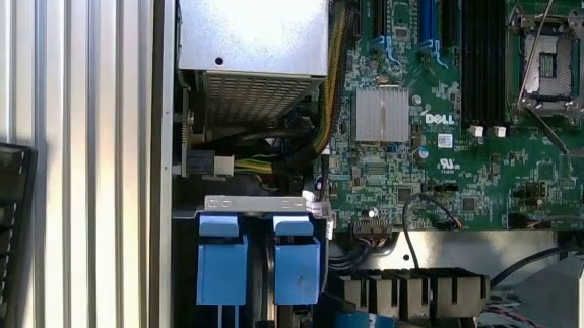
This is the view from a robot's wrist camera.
What's the actual width across the small silver heat sink seen at x=383, y=116 (cm)? Leave out the unit.
Answer: 4.3
The small silver heat sink seen at x=383, y=116 — depth (cm)? Leave out the unit.
Answer: 31.1
